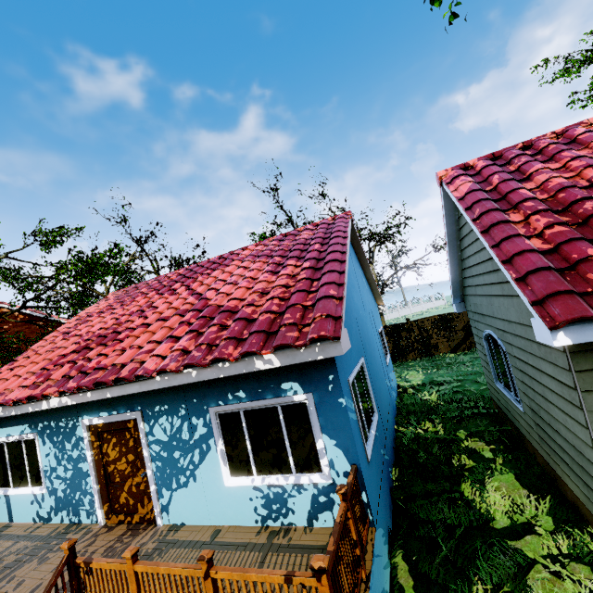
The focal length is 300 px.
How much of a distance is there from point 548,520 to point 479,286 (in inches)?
182

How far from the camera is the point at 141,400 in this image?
5.96 metres

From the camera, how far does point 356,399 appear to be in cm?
541

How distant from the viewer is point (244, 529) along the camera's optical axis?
5098 mm

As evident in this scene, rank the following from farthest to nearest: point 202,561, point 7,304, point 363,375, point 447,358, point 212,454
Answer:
point 7,304 → point 447,358 → point 363,375 → point 212,454 → point 202,561

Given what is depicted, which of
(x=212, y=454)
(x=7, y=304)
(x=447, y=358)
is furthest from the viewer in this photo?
(x=7, y=304)

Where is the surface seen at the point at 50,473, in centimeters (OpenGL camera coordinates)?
(-573, -411, -690)

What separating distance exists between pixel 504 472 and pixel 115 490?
8212mm

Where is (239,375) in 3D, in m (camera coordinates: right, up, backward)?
(-1.00, -1.39, -5.20)

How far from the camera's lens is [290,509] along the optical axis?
4.90 meters

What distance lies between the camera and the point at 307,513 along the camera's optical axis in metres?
4.80

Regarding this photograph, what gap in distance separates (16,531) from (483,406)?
1302 centimetres

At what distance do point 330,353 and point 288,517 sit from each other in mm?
3086

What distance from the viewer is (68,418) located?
21.9 feet

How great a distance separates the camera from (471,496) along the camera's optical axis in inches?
231

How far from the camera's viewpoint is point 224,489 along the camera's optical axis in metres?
5.32

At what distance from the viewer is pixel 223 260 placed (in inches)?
399

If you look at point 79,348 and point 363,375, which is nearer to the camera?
point 363,375

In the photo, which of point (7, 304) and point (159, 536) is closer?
point (159, 536)

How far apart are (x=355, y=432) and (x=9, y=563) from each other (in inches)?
283

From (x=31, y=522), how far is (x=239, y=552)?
623 cm

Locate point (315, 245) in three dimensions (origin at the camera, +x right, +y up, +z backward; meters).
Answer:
(0.48, 1.29, -7.43)

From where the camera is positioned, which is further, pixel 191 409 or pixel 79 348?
pixel 79 348
